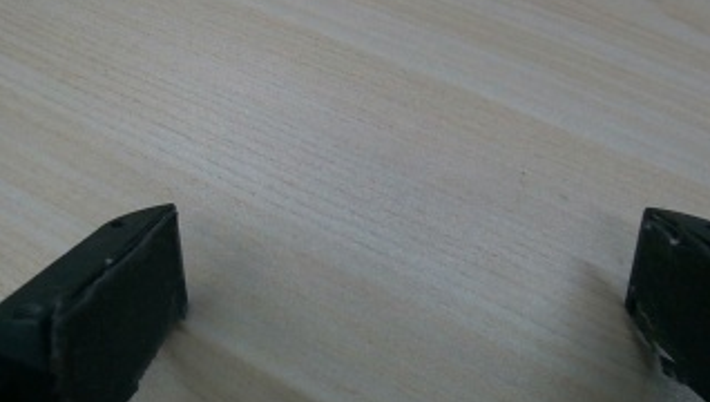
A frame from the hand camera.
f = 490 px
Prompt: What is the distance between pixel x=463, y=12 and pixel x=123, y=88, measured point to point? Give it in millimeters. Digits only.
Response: 95

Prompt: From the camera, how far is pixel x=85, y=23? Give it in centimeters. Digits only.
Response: 13.6

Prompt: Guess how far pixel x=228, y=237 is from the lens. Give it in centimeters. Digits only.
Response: 10.7

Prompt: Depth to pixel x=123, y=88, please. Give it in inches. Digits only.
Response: 4.9

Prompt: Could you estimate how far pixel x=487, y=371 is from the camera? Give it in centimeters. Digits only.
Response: 9.4

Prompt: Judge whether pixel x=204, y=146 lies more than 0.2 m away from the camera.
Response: no

